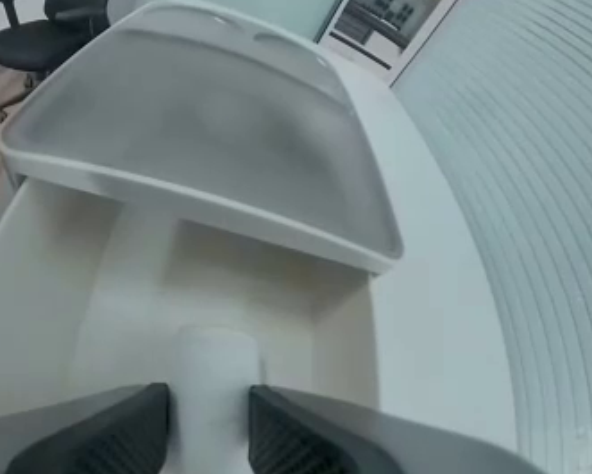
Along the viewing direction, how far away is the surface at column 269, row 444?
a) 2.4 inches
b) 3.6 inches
b
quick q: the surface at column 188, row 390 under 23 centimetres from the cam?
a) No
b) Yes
b
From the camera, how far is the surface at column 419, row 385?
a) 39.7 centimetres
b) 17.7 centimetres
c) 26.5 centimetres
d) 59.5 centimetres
c
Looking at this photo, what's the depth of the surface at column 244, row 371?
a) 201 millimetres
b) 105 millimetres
b
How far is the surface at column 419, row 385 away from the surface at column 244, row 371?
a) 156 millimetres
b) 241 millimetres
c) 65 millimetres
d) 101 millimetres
b
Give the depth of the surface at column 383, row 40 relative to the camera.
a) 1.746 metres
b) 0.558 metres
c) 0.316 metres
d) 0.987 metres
a
